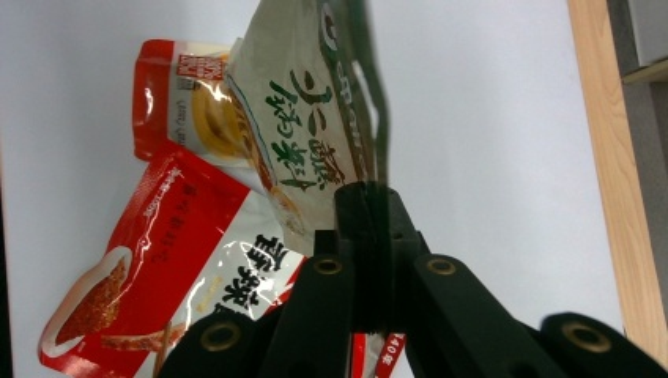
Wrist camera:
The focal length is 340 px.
Check the photo: how much farther is point [449, 185] than point [21, 238] in cm? 8.6 cm.
From where the camera stands, is point [215, 37] or point [632, 279] closer? Point [215, 37].
Out of point [519, 226] and point [125, 194], which is closer in? Point [125, 194].
How far into the scene is point [429, 363], counting from the camera in cm? 6.6 cm.
Now find how far point [632, 279] is from point [125, 194]. Report lengths in cm. 49.7 cm.
Could you work out the distance between point [21, 238] and point [449, 185] in cm? 31.3 cm.
